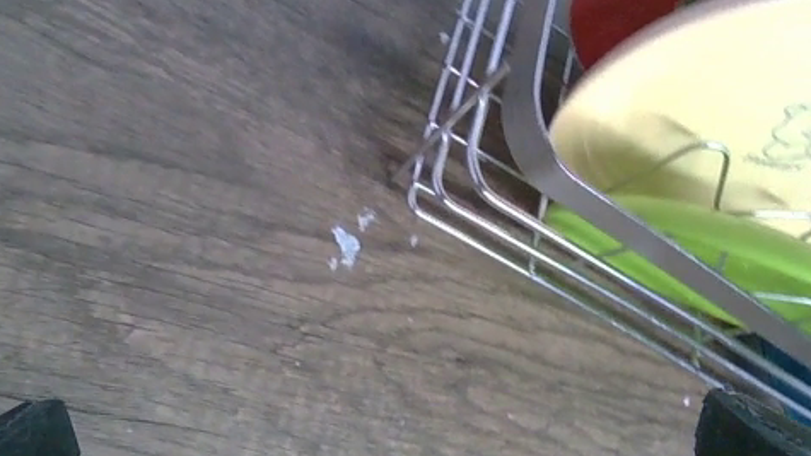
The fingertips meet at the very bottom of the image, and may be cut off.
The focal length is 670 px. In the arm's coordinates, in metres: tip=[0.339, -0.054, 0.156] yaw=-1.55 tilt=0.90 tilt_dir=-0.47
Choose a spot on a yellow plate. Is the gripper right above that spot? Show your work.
Yellow plate: pixel (793, 69)
Spot straight below the gripper: (151, 429)
Gap right in the image ≈ 0.170 m
Gap up in the image ≈ 0.114 m
Image right, in the arm's axes = (cos(yaw), sin(yaw)) = (cos(-1.55), sin(-1.55)) = (0.021, -1.000)
Image up, in the arm's axes = (-sin(yaw), cos(yaw)) = (1.000, 0.021)
Move = gap right · image right + gap up · image up = 0.170 · (0.021, -1.000) + 0.114 · (1.000, 0.021) = (0.118, -0.168) m
Goal = tip + move = (0.339, -0.054) + (0.118, -0.168) = (0.457, -0.222) m
Distance to move = √(0.118² + (-0.168)²) = 0.205 m
Lined up (within 0.02 m)? 0.205 ≥ 0.02, so no
